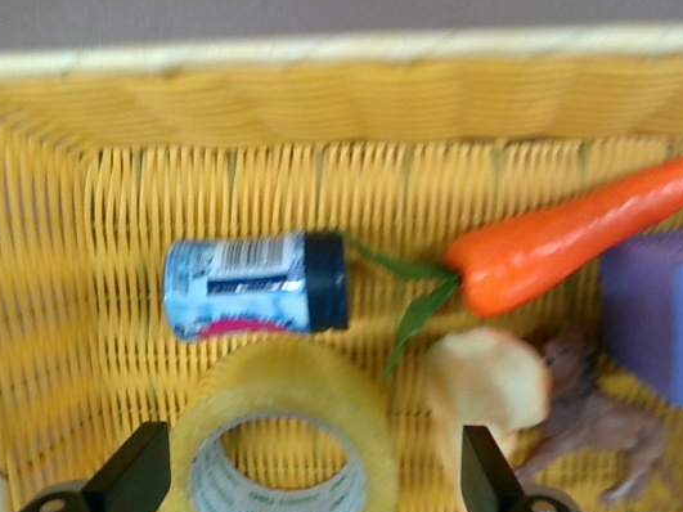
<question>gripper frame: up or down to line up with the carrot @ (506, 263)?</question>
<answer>up</answer>
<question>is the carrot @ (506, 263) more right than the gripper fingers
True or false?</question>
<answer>true</answer>
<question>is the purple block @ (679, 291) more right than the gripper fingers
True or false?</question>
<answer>true</answer>
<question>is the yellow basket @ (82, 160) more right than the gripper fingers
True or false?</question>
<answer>false</answer>
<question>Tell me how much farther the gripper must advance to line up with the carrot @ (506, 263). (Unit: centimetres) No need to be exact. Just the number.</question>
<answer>6</answer>
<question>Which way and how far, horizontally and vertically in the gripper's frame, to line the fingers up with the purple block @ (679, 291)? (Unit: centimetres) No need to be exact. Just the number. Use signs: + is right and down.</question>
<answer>14, -4</answer>
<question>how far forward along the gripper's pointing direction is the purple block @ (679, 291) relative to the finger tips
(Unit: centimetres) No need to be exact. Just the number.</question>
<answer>4</answer>
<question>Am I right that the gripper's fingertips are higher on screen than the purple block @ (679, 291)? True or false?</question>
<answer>false</answer>
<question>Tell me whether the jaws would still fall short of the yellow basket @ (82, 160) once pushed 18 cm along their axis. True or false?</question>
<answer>false</answer>
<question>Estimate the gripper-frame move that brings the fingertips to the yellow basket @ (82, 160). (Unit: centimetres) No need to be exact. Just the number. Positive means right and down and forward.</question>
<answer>-12, -10, 9</answer>
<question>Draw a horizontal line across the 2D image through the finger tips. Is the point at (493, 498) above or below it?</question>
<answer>below</answer>
